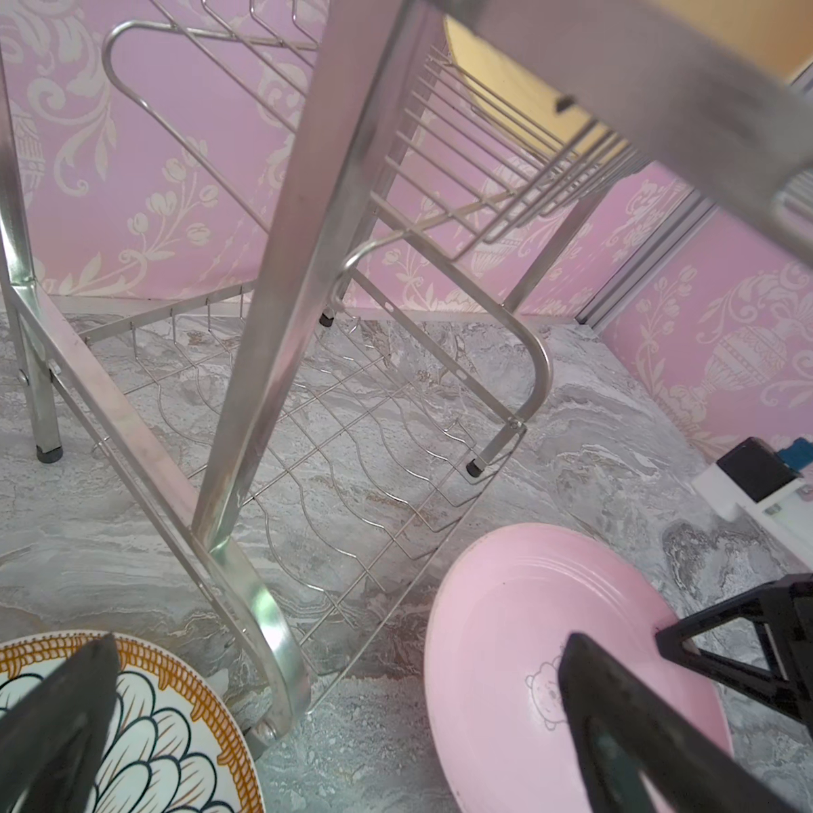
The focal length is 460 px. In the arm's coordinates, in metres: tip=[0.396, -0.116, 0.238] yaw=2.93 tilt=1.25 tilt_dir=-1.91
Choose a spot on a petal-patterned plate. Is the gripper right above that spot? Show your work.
Petal-patterned plate: at (178, 763)
Where the gripper would land: (189, 785)
Gap right in the image ~ -0.008 m
Gap up in the image ~ 0.009 m
Image right, in the arm's axes = (cos(yaw), sin(yaw)) = (cos(2.93), sin(2.93)) = (-0.978, 0.210)
Image up, in the arm's axes = (-sin(yaw), cos(yaw)) = (-0.210, -0.978)
Move = gap right * image right + gap up * image up = -0.008 * (-0.978, 0.210) + 0.009 * (-0.210, -0.978) = (0.006, -0.010) m
New position = tip + move = (0.396, -0.116) + (0.006, -0.010) = (0.402, -0.126) m
Distance to move = sqrt(0.006**2 + (-0.010)**2) = 0.012 m
Lined up (within 0.02 m)? 0.012 < 0.02, so yes
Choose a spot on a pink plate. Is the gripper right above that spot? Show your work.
Pink plate: at (535, 585)
Where the gripper would land: (189, 785)
Gap right in the image ~ 0.218 m
Gap up in the image ~ 0.108 m
Image right, in the arm's axes = (cos(yaw), sin(yaw)) = (cos(2.93), sin(2.93)) = (-0.978, 0.210)
Image up, in the arm's axes = (-sin(yaw), cos(yaw)) = (-0.210, -0.978)
Move = gap right * image right + gap up * image up = 0.218 * (-0.978, 0.210) + 0.108 * (-0.210, -0.978) = (-0.236, -0.060) m
New position = tip + move = (0.396, -0.116) + (-0.236, -0.060) = (0.160, -0.176) m
Distance to move = sqrt((-0.236)**2 + (-0.060)**2) = 0.244 m
Lined up (within 0.02 m)? 0.244 >= 0.02, so no
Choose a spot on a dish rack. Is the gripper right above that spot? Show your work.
Dish rack: at (309, 387)
Where the gripper would land: (189, 785)
Gap right in the image ~ 0.059 m
Gap up in the image ~ 0.303 m
Image right, in the arm's axes = (cos(yaw), sin(yaw)) = (cos(2.93), sin(2.93)) = (-0.978, 0.210)
Image up, in the arm's axes = (-sin(yaw), cos(yaw)) = (-0.210, -0.978)
Move = gap right * image right + gap up * image up = 0.059 * (-0.978, 0.210) + 0.303 * (-0.210, -0.978) = (-0.121, -0.284) m
New position = tip + move = (0.396, -0.116) + (-0.121, -0.284) = (0.275, -0.400) m
Distance to move = sqrt((-0.121)**2 + (-0.284)**2) = 0.309 m
Lined up (within 0.02 m)? 0.309 >= 0.02, so no
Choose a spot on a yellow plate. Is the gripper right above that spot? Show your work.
Yellow plate: at (779, 32)
Where the gripper would land: (189, 785)
Gap right in the image ~ 0.159 m
Gap up in the image ~ 0.215 m
Image right, in the arm's axes = (cos(yaw), sin(yaw)) = (cos(2.93), sin(2.93)) = (-0.978, 0.210)
Image up, in the arm's axes = (-sin(yaw), cos(yaw)) = (-0.210, -0.978)
Move = gap right * image right + gap up * image up = 0.159 * (-0.978, 0.210) + 0.215 * (-0.210, -0.978) = (-0.201, -0.177) m
New position = tip + move = (0.396, -0.116) + (-0.201, -0.177) = (0.195, -0.293) m
Distance to move = sqrt((-0.201)**2 + (-0.177)**2) = 0.268 m
Lined up (within 0.02 m)? 0.268 >= 0.02, so no
